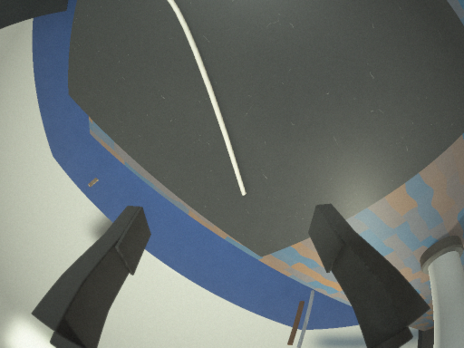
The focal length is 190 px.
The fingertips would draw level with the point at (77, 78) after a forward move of 22.2 cm.
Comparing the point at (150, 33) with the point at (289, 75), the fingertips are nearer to the point at (289, 75).
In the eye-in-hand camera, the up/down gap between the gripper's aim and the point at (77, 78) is 13.6 cm up.
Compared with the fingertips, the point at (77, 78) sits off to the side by 29.6 cm left.
